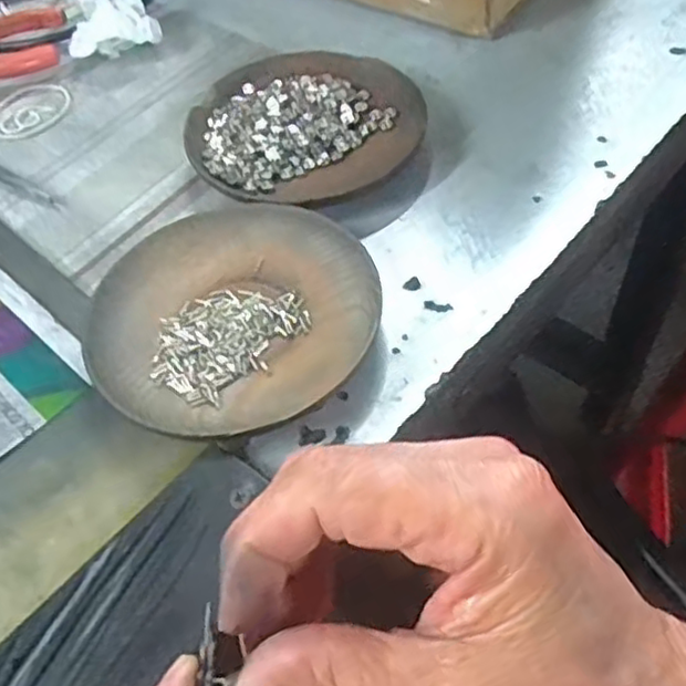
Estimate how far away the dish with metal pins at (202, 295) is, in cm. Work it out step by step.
Opposite edges: (87, 319), (381, 319)
Real size ≈ 12.0 cm
Apparent size = 381 - 87 = 294 px
Focal length ≈ 740 px
Distance from the camera = focal length × real size / apparent size = 740 × 12.0 / 294 = 30.2 cm
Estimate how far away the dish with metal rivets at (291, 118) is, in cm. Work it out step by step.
Opposite edges: (183, 129), (425, 127)
Real size ≈ 12.1 cm
Apparent size = √((425 - 183)² + (129 - 127)²) = 242 px
Distance from the camera = focal length × real size / apparent size = 740 × 12.1 / 242 = 37.0 cm
